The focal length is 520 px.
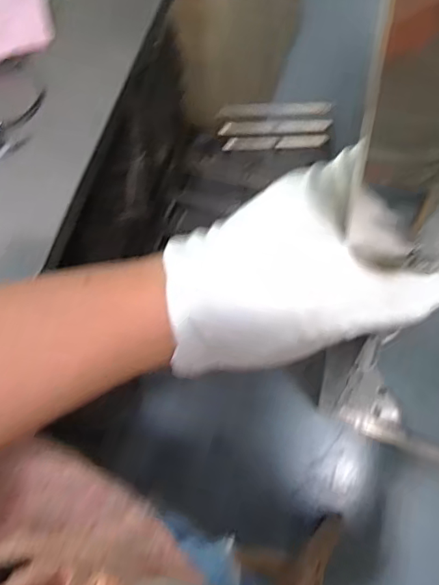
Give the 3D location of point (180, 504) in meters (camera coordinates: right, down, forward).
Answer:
(-0.070, 0.449, 1.335)

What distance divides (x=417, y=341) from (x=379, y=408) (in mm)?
234

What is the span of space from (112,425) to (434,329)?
79.0cm

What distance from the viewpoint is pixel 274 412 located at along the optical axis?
50.94 inches

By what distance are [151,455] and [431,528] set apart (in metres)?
0.631

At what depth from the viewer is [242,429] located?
4.325ft

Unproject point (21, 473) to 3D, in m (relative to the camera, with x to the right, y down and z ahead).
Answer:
(-0.184, 0.161, 0.587)

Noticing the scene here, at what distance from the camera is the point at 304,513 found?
4.166 feet

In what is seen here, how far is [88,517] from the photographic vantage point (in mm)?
562

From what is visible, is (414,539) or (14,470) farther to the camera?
(414,539)

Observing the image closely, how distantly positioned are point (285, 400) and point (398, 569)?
39.9 centimetres

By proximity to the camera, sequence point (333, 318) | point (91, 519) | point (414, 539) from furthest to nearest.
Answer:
point (414, 539) → point (91, 519) → point (333, 318)

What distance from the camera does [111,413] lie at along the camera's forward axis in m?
1.293

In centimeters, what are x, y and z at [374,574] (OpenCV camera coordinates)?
(34.2, 56.6, 122.2)

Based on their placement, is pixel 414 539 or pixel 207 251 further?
pixel 414 539

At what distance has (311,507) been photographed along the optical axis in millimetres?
1261

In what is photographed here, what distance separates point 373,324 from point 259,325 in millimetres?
44

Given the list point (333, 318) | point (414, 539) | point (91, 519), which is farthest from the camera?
point (414, 539)

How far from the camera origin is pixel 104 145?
632 mm

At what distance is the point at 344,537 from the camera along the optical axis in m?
1.245

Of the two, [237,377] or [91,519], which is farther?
[237,377]

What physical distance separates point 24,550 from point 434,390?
3.300ft

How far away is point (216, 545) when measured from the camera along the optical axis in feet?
1.730
